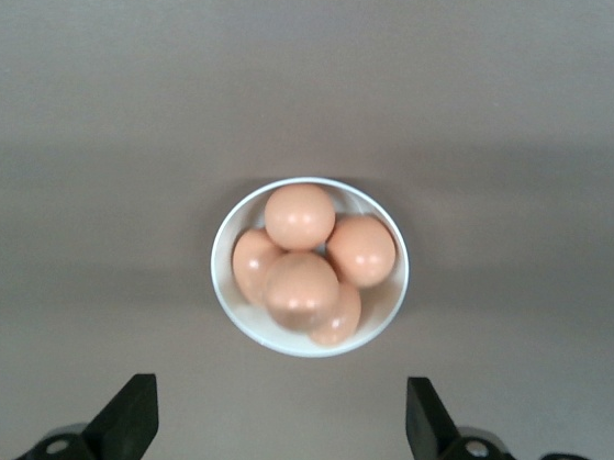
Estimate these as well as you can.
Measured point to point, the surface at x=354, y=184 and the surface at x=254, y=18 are 12 cm apart.
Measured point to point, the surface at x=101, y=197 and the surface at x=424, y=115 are 22 cm apart.
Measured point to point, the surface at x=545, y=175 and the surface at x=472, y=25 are 11 cm apart.
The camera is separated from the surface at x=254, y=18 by 25 cm.
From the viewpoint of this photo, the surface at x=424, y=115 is 26 cm away.
